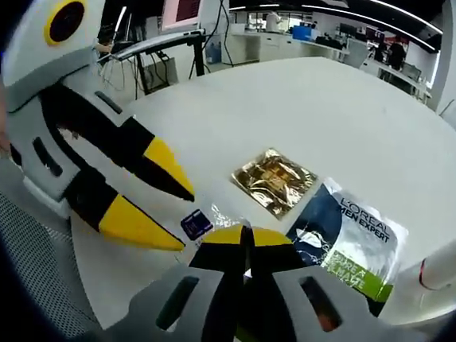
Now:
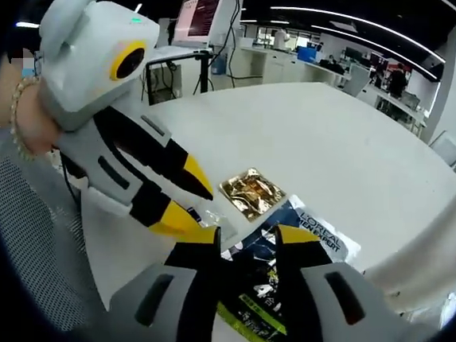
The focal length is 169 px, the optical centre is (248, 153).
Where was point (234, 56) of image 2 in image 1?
[227, 43]
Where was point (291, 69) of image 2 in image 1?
[288, 50]
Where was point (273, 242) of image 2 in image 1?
[313, 244]
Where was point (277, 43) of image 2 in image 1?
[269, 26]
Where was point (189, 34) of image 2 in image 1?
[177, 20]
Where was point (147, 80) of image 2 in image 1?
[141, 78]
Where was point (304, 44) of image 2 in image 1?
[297, 24]
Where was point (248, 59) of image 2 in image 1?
[242, 44]
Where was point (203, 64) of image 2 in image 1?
[196, 49]
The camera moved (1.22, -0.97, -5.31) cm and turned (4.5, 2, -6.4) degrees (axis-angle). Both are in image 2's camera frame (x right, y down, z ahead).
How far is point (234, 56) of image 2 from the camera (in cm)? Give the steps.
Same point in image 1: (227, 43)
Lens distortion: too large to triangulate
Depth by eye ≈ 312.4 cm
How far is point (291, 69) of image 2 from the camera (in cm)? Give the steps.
Same point in image 1: (288, 50)
Lens distortion: too large to triangulate
Depth by eye ≈ 233.1 cm
